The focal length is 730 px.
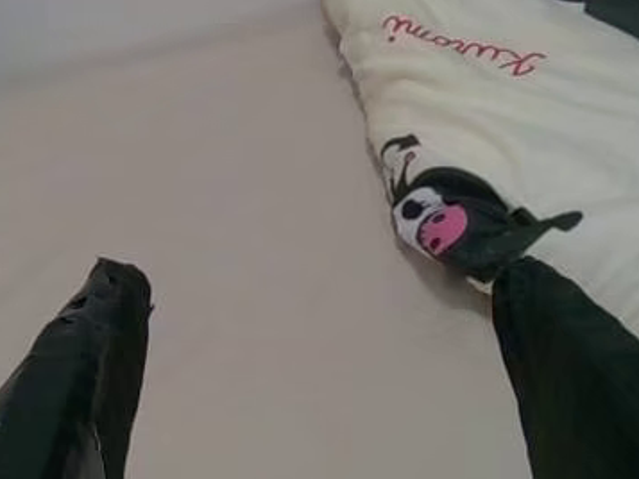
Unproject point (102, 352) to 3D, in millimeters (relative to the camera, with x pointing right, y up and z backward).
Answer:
(-24, -13, -79)

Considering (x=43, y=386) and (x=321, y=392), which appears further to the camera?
(x=321, y=392)

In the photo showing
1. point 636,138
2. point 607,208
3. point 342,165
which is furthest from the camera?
point 342,165

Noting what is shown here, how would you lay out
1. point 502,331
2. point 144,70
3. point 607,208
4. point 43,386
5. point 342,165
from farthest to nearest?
point 144,70
point 342,165
point 607,208
point 502,331
point 43,386

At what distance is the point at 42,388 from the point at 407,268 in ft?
1.703

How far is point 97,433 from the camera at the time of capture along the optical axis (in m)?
0.075

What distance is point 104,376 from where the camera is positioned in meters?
0.078

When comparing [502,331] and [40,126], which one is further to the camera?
[40,126]

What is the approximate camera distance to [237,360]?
1.762ft

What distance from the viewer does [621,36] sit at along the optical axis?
692mm

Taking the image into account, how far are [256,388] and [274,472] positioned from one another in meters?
0.065

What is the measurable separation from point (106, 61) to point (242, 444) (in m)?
0.557

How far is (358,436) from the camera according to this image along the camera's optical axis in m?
0.485

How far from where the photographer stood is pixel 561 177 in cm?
55.8

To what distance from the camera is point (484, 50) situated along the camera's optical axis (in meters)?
0.686

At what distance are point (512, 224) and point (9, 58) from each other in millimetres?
643

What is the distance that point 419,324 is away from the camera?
544mm

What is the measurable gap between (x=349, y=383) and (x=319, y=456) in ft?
0.192

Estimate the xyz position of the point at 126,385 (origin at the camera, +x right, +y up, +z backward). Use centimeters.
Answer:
(-2.4, -1.8, -8.9)

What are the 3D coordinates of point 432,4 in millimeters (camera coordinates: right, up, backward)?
(110, 232, -731)

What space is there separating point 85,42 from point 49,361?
2.819ft

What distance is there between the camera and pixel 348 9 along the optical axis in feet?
2.476

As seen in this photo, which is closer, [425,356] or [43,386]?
[43,386]
